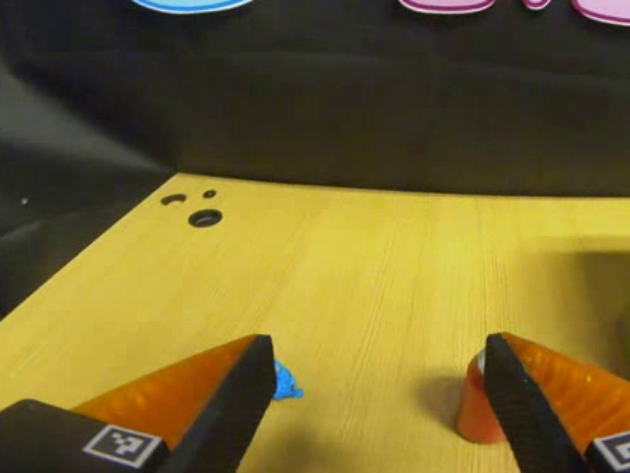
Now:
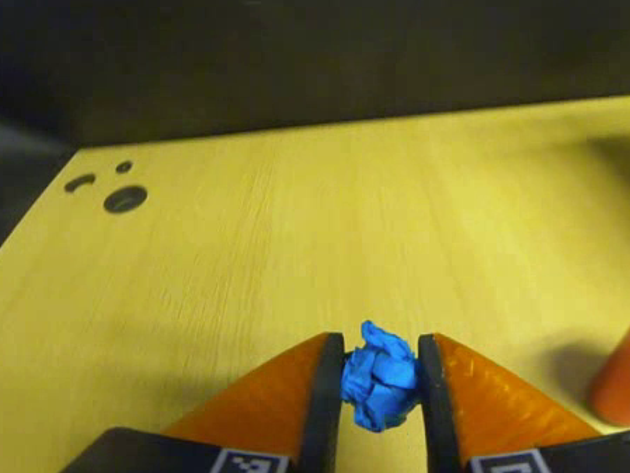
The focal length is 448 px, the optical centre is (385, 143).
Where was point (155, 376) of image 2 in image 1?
[185, 338]
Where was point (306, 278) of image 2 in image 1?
[307, 298]
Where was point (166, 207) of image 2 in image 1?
[231, 230]
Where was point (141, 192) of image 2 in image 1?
[217, 215]
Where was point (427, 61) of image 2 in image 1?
[447, 153]
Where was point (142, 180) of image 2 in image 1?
[220, 206]
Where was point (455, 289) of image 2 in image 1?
[405, 334]
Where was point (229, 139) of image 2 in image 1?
[292, 189]
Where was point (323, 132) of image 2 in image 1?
[363, 196]
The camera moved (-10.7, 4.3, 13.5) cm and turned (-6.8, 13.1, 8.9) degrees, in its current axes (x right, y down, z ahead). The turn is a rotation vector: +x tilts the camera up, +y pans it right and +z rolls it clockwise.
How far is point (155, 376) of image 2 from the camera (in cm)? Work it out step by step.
Same point in image 1: (185, 338)
Lens distortion: too large to triangulate
Depth ≈ 24.3 cm
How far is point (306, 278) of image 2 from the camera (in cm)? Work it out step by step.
Same point in image 1: (307, 298)
Lens distortion: too large to triangulate
Depth ≈ 33.5 cm
